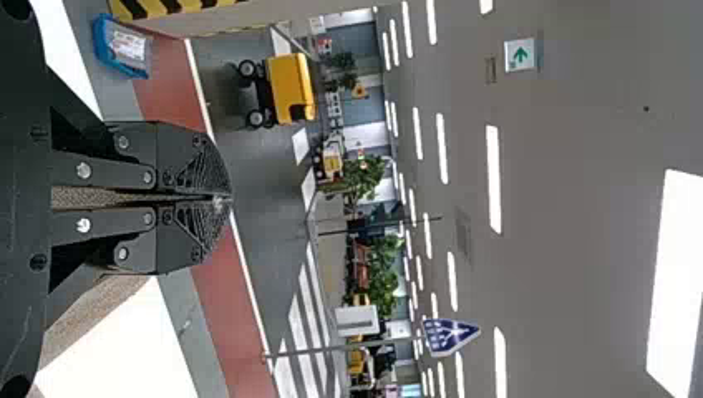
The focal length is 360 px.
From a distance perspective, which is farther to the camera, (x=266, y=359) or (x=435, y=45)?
(x=435, y=45)

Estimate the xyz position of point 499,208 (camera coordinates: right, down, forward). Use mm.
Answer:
(1728, 124, 4183)

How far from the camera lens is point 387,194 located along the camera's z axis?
42.925ft

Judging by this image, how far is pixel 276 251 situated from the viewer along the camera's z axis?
453.4 cm

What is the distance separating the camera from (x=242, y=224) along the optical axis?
3.453 meters

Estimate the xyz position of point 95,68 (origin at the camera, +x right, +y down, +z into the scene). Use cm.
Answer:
(-122.6, -61.6, 169.9)

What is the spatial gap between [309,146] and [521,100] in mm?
6112

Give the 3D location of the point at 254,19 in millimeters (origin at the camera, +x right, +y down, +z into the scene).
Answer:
(-638, -1172, 2343)

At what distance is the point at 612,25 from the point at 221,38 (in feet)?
10.822

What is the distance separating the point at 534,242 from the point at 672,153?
179.8 centimetres

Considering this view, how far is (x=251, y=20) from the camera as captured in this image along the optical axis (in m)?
2.391

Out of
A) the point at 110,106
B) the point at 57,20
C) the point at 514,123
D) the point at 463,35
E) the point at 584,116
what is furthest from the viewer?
the point at 463,35

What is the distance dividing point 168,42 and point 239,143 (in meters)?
1.363

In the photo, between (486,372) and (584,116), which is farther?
(486,372)

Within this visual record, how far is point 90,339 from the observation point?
45.9 centimetres

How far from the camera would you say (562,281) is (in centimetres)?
300.1

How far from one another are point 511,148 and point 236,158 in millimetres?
2765

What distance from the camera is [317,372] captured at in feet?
19.093

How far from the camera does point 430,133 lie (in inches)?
291.25

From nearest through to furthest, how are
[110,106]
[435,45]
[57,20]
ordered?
[57,20]
[110,106]
[435,45]

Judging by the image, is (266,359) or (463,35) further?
(463,35)

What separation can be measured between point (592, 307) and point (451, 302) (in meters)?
5.148

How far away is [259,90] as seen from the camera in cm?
404.2
